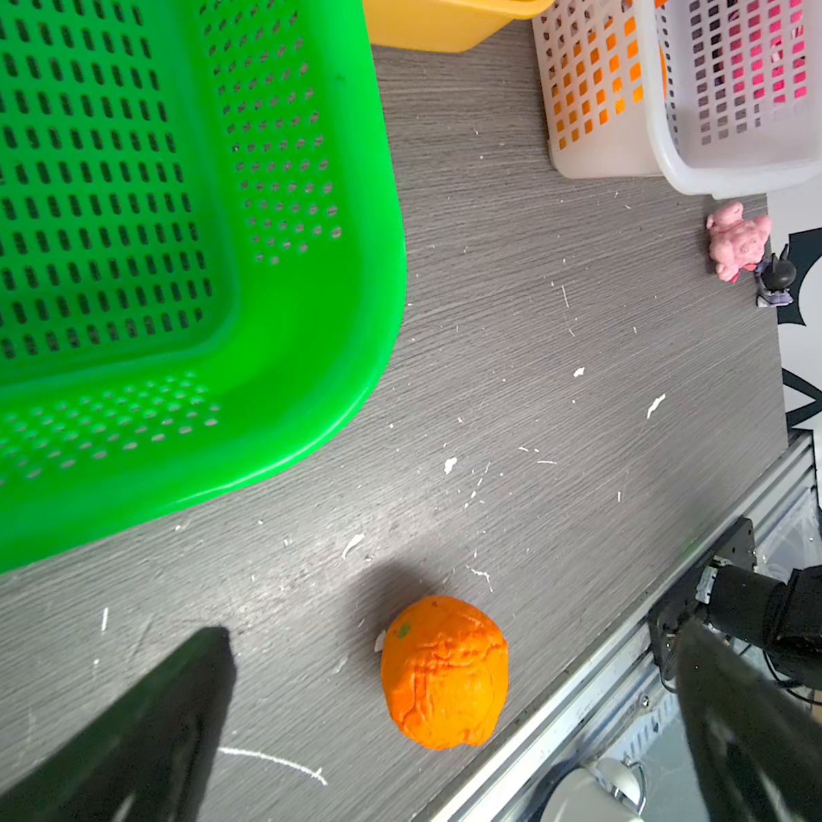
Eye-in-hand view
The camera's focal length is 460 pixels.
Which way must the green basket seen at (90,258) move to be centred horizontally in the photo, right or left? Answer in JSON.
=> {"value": "right"}
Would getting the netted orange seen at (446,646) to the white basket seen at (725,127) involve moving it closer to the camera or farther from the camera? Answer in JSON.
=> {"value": "farther"}
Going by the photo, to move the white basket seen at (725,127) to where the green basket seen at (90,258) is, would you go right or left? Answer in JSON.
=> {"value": "left"}
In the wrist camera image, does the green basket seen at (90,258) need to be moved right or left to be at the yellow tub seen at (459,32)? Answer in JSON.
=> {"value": "right"}
